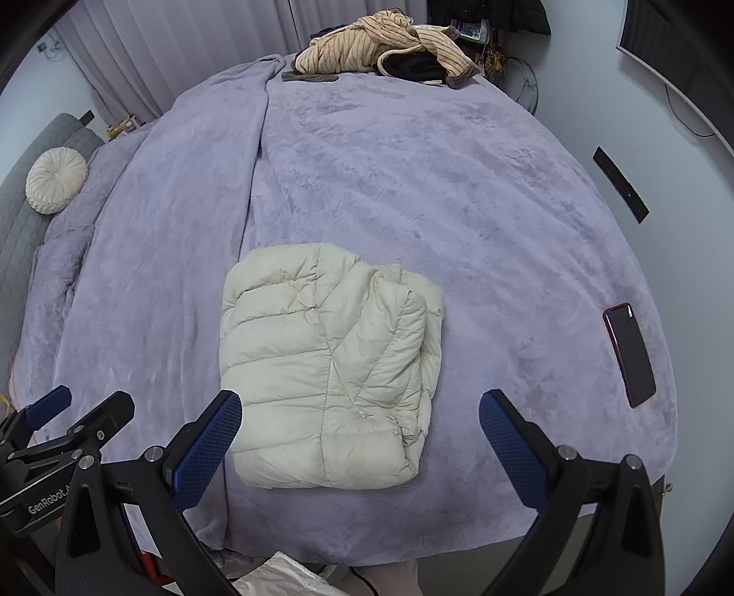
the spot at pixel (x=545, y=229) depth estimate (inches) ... 15.6
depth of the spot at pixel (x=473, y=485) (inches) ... 10.9
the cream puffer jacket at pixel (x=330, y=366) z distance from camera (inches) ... 10.9
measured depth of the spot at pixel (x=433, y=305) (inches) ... 13.5
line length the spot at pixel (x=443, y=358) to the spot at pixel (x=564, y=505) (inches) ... 12.2
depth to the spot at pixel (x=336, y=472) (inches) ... 9.0
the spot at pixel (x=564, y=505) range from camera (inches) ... 1.7
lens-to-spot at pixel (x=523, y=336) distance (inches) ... 13.4
